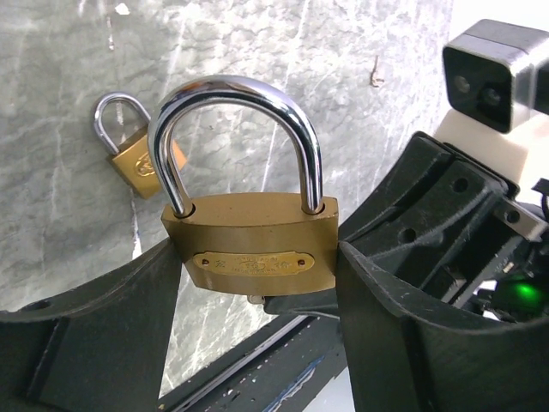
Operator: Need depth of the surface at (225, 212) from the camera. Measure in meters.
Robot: Somewhere near 0.130 meters.
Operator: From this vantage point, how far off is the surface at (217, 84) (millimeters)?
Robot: Maybe 97 millimeters.
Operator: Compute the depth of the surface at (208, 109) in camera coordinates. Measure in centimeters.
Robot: Approximately 23.1 centimeters.
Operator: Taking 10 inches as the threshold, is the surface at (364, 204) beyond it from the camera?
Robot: no
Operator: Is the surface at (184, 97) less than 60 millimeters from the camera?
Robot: no
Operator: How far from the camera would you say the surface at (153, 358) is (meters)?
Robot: 0.108 meters or so.
